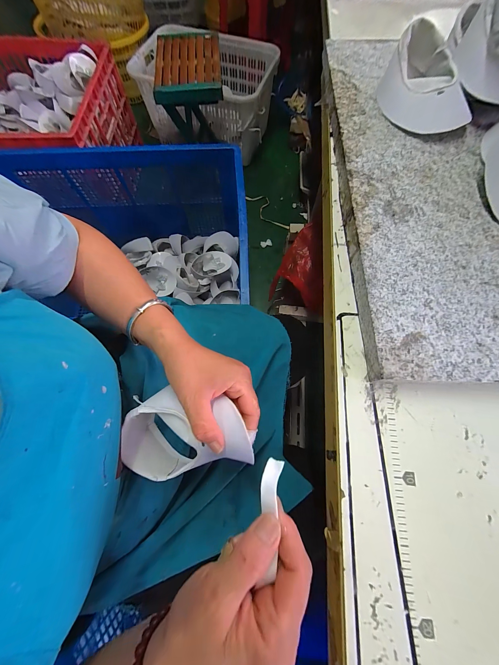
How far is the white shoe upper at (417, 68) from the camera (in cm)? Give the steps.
Opposite edges: (423, 16), (423, 135)
True size ≈ 16.3 cm
Apparent size = 135 - 16 = 119 px
Focal length ≈ 230 px
Distance = focal length * true size / apparent size = 230 * 16.3 / 119 = 31.5 cm
